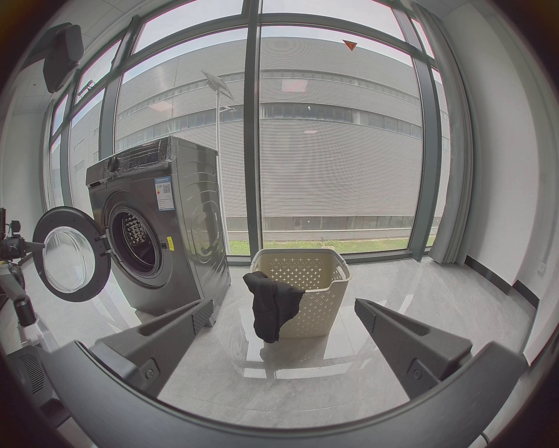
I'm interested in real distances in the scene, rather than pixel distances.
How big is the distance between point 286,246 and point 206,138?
101.2 centimetres

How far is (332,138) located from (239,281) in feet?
3.889

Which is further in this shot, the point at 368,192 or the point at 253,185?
the point at 368,192

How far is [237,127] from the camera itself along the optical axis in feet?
2.975

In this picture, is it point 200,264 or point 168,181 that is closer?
point 168,181

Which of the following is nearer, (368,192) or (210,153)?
(210,153)

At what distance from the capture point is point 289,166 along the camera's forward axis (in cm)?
100.0

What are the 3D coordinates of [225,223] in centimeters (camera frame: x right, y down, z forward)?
(-41.3, 0.2, 112.1)

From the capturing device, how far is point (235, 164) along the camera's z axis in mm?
985

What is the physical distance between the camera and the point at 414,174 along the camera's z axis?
99.7cm

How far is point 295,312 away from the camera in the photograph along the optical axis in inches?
19.93

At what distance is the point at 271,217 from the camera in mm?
1119

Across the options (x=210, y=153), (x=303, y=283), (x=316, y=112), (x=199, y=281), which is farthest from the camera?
(x=316, y=112)

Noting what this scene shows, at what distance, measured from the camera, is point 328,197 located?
1069 millimetres

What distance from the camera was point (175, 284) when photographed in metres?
0.524

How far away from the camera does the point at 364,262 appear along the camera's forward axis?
3.839ft

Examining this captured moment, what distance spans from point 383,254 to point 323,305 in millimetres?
1015

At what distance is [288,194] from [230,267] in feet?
2.390

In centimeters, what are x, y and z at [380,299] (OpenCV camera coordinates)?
(61.8, 46.6, 76.3)

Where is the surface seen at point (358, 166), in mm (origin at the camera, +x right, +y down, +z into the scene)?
(574, -417, 995)

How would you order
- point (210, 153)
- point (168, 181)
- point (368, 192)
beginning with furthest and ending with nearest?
1. point (368, 192)
2. point (210, 153)
3. point (168, 181)

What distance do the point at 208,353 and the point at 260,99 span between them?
1.450 m

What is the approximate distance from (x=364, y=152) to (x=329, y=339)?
3.891 ft
